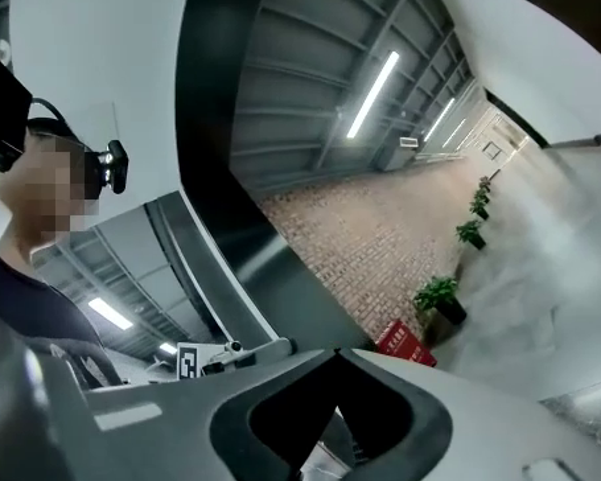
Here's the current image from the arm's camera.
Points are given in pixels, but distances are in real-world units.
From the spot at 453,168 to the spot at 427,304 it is 5.5m.
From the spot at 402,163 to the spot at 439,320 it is 3.6m.
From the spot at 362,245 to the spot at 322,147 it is 1.5m.
